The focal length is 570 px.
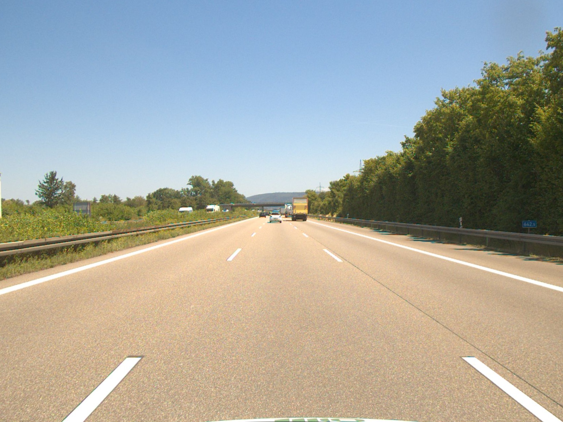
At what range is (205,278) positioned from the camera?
1300 cm

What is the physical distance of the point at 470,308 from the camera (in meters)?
9.18

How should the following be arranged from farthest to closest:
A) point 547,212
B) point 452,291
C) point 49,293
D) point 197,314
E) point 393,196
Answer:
1. point 393,196
2. point 547,212
3. point 452,291
4. point 49,293
5. point 197,314

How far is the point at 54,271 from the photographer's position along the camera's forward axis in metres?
14.3

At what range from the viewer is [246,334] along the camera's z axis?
715cm

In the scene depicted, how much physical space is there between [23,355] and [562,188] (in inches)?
954

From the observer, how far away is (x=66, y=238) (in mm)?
17574

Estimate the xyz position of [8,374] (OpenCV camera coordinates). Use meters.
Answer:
(-2.56, 1.46, 5.36)

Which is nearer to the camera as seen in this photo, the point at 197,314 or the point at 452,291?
the point at 197,314

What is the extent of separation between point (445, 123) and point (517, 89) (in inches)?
446

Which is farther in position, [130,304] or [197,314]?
[130,304]

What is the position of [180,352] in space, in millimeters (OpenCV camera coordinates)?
(-1075, 1438, 6083)

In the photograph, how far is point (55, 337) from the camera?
6.90m

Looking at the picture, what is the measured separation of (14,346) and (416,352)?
175 inches

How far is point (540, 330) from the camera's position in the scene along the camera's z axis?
24.5 feet

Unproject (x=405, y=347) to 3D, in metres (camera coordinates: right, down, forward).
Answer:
(1.41, 1.49, 6.46)

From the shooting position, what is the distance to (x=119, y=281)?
12.4 metres

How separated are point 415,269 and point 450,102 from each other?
28484 mm

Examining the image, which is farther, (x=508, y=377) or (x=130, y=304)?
(x=130, y=304)

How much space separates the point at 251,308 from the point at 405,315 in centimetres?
237

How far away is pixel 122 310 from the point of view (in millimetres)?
8797

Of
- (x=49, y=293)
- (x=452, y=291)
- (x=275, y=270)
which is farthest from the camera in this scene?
(x=275, y=270)

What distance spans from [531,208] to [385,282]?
18619 millimetres
